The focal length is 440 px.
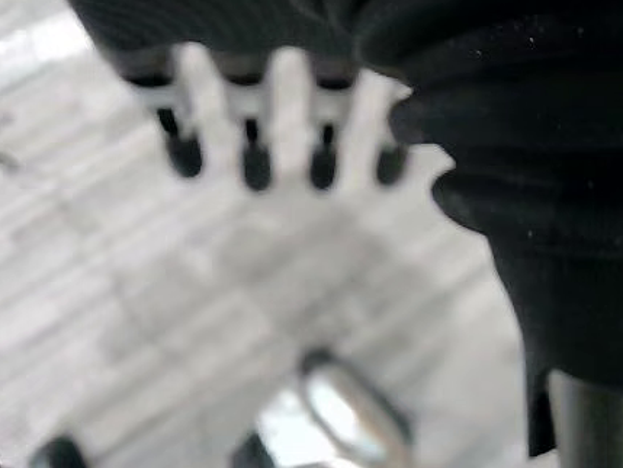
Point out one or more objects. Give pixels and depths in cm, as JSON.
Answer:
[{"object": "striped floor", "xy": [13, 201], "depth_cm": 52.6}]

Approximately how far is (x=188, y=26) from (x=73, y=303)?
536 mm

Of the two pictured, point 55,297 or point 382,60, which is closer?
point 382,60

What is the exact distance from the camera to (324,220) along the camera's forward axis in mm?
581

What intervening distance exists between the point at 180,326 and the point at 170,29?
0.504m

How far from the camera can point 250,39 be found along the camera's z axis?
0.081 meters

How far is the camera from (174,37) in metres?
0.078

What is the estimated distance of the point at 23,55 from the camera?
55.4 centimetres

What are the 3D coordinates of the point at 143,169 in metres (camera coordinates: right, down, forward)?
(-0.216, -0.082, 0.556)

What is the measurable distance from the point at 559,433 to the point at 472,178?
4.8 cm

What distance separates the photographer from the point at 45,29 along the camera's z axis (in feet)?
1.849

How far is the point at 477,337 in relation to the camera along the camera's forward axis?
588 millimetres

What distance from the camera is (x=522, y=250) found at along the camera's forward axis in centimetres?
6.2

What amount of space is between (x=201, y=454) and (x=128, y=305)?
0.207 metres

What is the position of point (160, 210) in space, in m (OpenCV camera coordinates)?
(-0.193, -0.030, 0.552)

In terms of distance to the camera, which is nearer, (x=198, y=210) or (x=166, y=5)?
(x=166, y=5)

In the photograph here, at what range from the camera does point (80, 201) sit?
538mm
